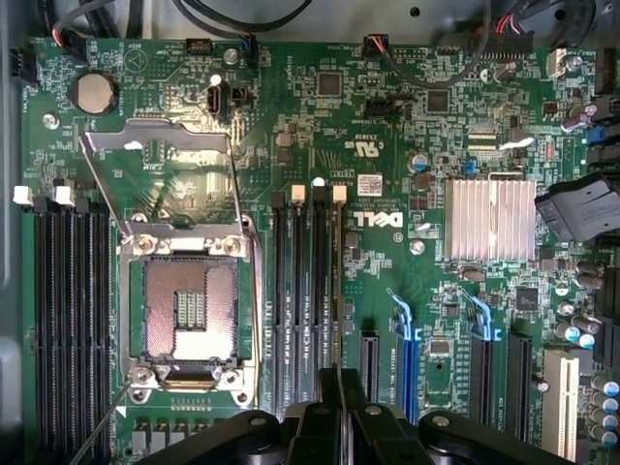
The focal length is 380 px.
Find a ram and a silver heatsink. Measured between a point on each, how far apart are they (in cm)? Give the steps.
Ram: pixel (339, 329), depth ≈ 20.2 cm
Silver heatsink: pixel (490, 217), depth ≈ 19.7 cm
Difference in the image plane ≈ 9.8 cm
Depth difference = 20.2 − 19.7 = 0.5 cm
Straight-line distance = √(difference in the image plane² + depth difference²) = √(9.8² + 0.5²) = 9.8 cm
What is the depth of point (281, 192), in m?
0.19
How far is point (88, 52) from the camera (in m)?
0.20
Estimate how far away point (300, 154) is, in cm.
20.5
